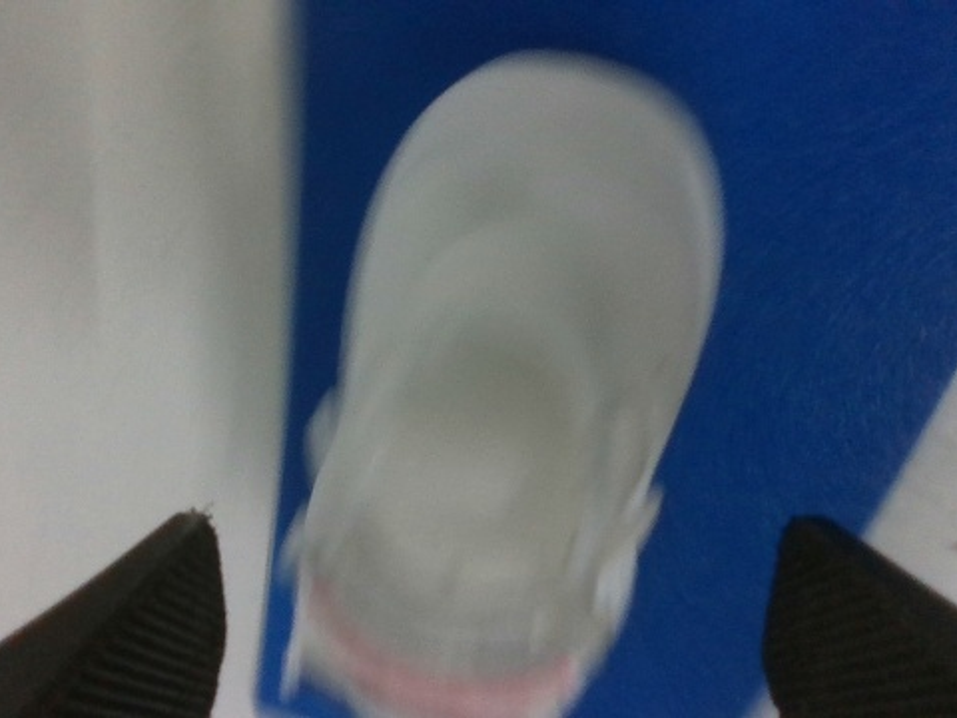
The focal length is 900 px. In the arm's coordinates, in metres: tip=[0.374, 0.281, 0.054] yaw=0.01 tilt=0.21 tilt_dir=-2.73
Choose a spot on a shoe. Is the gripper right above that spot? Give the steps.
Shoe: pixel (499, 379)
Spot straight below the gripper: (521, 446)
Offset right in the image: about -0.004 m
Offset up in the image: about 0.012 m
Image right, in the arm's axes = (cos(yaw), sin(yaw)) = (cos(0.01), sin(0.01)) = (1.000, 0.010)
Image up, in the arm's axes = (-sin(yaw), cos(yaw)) = (-0.010, 1.000)
Move = offset right * image right + offset up * image up = -0.004 * (1.000, 0.010) + 0.012 * (-0.010, 1.000) = (-0.004, 0.012) m
Target = tip + move = (0.374, 0.281) + (-0.004, 0.012) = (0.370, 0.293) m
Distance to move = sqrt((-0.004)^2 + 0.012^2) = 0.013 m
Lined up (within 0.02 m)? 0.013 < 0.02, so yes
